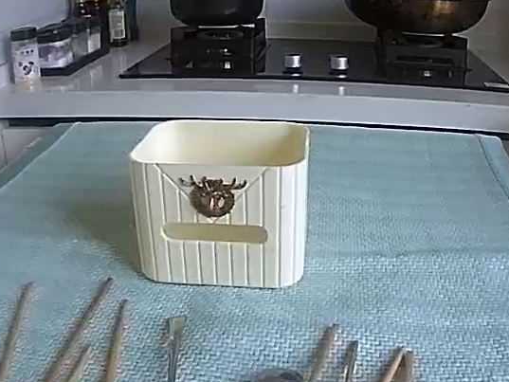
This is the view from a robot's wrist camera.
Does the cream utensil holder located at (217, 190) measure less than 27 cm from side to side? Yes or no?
yes
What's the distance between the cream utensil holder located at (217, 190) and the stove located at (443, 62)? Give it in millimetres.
Roughly 778 mm.
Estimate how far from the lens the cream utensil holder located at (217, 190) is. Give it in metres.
Its depth is about 0.505 m.
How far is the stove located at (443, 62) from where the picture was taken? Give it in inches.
It's 44.0 in away.
